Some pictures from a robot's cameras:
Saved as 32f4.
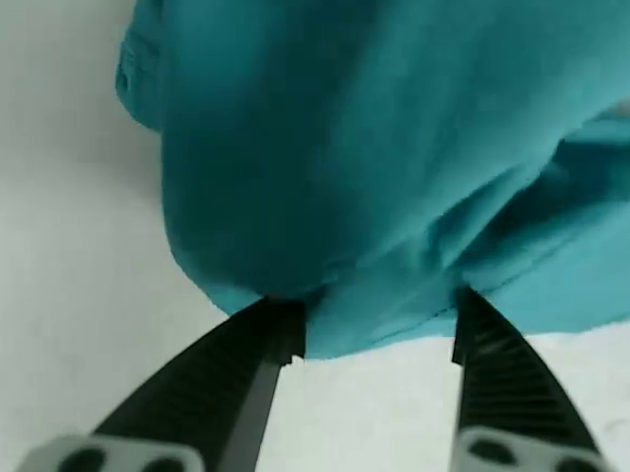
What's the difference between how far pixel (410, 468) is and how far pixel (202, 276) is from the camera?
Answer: 4.7 centimeters
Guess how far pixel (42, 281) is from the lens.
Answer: 16.3 centimeters
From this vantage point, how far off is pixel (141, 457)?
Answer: 7.3 centimeters
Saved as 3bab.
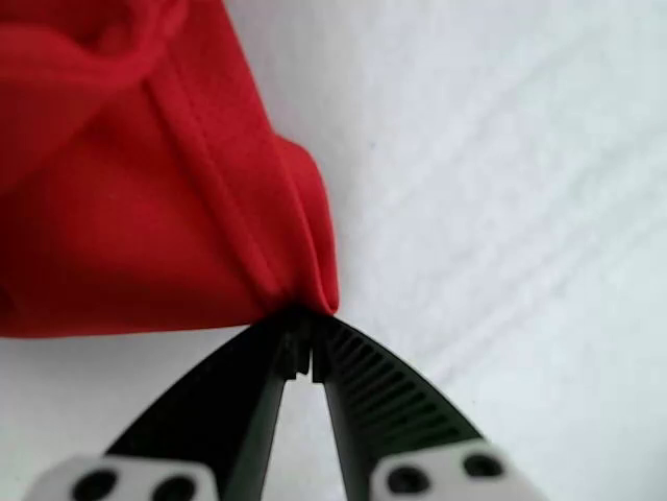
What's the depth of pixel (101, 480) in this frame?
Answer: 6.7 centimeters
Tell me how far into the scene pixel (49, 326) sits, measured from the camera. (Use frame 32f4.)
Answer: 16.9 centimeters
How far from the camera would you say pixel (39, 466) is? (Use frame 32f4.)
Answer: 7.1 centimeters
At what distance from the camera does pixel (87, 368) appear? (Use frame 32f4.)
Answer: 17.5 centimeters
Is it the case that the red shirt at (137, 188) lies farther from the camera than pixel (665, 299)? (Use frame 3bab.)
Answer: Nope
